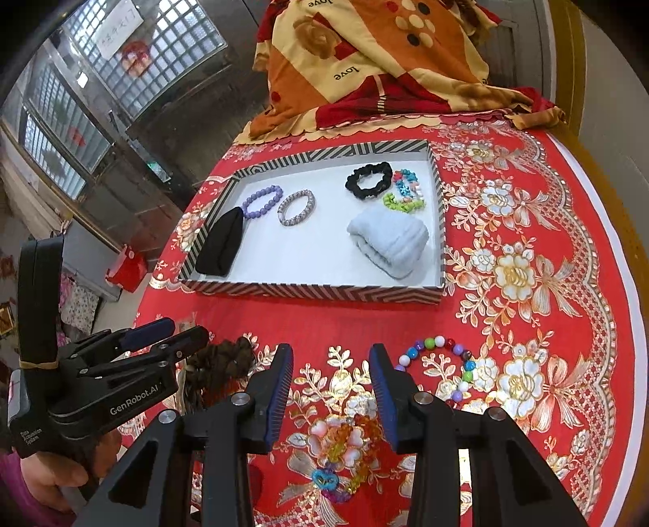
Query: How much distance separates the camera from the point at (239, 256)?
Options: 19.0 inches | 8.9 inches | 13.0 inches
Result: 13.0 inches
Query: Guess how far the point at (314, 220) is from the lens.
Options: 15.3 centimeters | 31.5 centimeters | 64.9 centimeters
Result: 31.5 centimeters
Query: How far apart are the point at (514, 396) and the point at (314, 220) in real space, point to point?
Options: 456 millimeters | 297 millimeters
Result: 297 millimeters
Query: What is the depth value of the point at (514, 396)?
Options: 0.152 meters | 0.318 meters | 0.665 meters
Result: 0.152 meters
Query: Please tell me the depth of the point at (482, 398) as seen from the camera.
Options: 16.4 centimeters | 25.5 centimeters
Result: 16.4 centimeters
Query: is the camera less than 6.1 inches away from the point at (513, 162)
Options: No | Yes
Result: No
